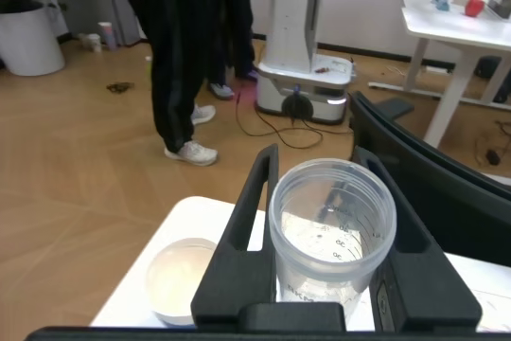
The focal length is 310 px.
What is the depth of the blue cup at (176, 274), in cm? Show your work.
Real size ≈ 7.3 cm
Endpoints: (163, 320), (187, 237)
Size in pixels = √((187 - 163)² + (320 - 237)²) = 86 px
Distance from the camera = focal length × real size / size in pixels = 310 × 7.3 / 86 = 26.3 cm
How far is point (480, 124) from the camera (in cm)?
209.6
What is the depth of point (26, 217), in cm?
124.2
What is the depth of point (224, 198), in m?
1.400
